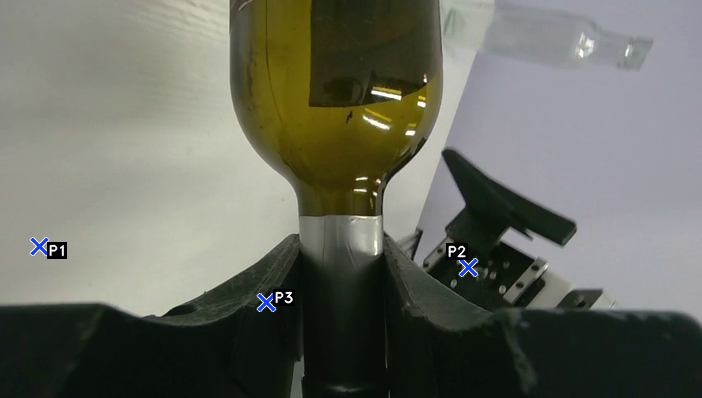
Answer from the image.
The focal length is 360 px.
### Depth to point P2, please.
About 32.5 cm.

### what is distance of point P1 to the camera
About 18.9 cm.

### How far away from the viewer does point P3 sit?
About 8.2 cm.

